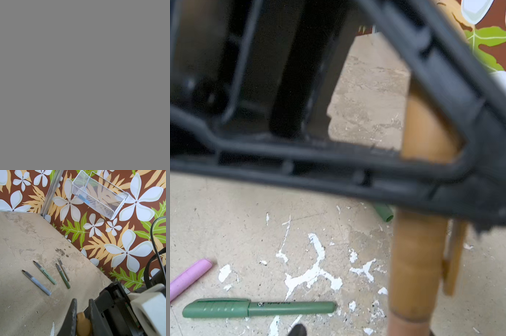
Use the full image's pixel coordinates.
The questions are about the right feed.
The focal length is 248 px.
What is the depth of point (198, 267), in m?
0.251
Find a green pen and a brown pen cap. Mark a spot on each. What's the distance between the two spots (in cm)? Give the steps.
Green pen: at (292, 308), depth ≈ 23.6 cm
Brown pen cap: at (415, 260), depth ≈ 5.8 cm
Offset across the image ≈ 11.4 cm
Depth offset = 23.6 − 5.8 = 17.8 cm
Distance = √(offset across the image² + depth offset²) = √(11.4² + 17.8²) = 21.1 cm
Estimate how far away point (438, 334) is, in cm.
24.0
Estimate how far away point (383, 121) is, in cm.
44.7
